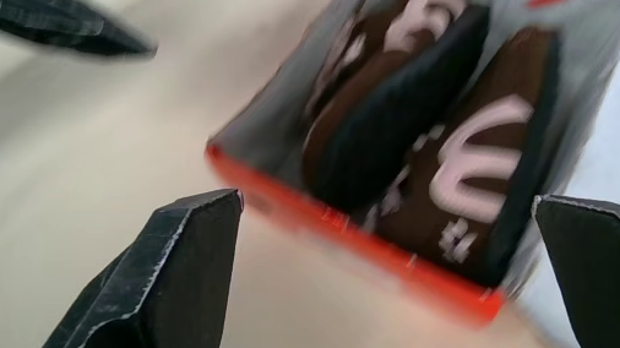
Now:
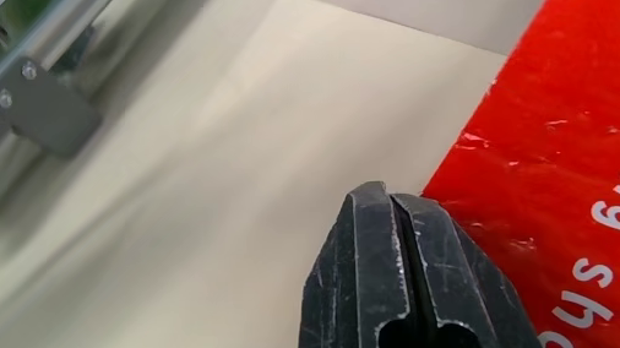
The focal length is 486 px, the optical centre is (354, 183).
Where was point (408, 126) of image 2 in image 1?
out of view
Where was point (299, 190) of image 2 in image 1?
[234, 21]
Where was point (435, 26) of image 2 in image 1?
out of view
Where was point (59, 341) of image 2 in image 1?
[50, 108]
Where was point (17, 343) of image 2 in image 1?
[6, 111]
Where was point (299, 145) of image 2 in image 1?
out of view
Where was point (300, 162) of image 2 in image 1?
[233, 5]
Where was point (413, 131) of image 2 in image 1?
out of view
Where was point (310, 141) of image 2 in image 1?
out of view
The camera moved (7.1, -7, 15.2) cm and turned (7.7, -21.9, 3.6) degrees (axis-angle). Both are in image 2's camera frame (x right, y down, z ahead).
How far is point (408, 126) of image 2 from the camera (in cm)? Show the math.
Same point in image 1: out of view, so can't triangulate
Estimated depth ≈ 21.2 cm
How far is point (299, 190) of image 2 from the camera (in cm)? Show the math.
Same point in image 1: (234, 21)
Lens distortion: small
Without the rotation = (234, 21) rotated by (-7.7, 21.9, -3.6) degrees = (416, 96)
Parallax in x = 416 − 299 = 117 px
Pixels from centre = 416 − 354 = 62 px
Depth = (focal length × move right − pixels from centre × move ahead) ÷ parallax = (486 × 7.1 − 62 × 15.2) ÷ 117 = (3450.6 − 942.4) ÷ 117 = 2508.2 ÷ 117 = 21.4 cm
